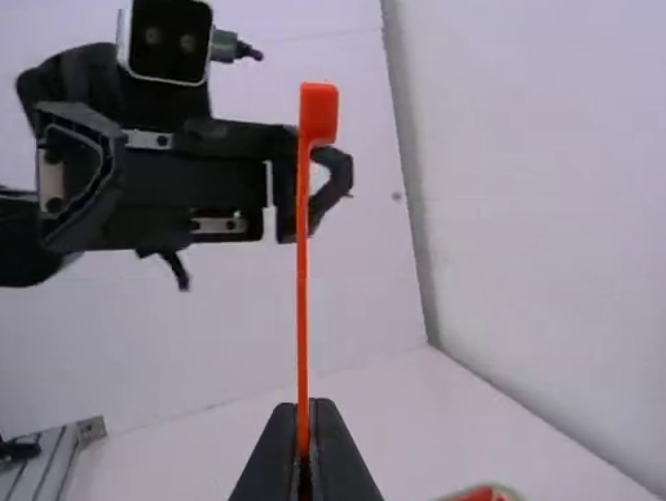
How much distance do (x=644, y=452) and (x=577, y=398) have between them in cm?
9.9

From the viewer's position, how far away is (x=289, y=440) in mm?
75

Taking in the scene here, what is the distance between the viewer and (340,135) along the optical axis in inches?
35.38

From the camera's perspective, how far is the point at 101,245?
233 millimetres

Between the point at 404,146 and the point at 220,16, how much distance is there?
0.390m

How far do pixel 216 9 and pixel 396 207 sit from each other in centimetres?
46.0

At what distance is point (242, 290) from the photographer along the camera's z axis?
0.881 metres

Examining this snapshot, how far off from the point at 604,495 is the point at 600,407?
109mm

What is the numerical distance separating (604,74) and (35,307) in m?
0.844

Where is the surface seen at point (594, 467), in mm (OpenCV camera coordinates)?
(306, 255, 612)

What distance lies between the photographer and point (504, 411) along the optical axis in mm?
754

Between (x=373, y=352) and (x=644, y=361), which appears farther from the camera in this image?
(x=373, y=352)

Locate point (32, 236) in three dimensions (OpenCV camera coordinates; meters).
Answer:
(-0.185, -0.009, 0.301)

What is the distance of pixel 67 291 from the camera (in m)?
0.795

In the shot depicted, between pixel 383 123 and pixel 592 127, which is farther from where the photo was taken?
pixel 383 123

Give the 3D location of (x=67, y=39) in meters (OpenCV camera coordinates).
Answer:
(-0.404, -0.322, 0.742)

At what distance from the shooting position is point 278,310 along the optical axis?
90.6 cm

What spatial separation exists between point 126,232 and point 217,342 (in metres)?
0.671

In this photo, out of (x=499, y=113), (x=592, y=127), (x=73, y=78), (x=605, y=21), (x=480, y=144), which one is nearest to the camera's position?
(x=73, y=78)

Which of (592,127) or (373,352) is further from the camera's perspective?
(373,352)

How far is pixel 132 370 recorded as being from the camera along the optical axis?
0.844 m

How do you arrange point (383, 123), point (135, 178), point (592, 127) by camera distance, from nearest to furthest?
point (135, 178) → point (592, 127) → point (383, 123)

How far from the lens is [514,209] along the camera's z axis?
72.0cm
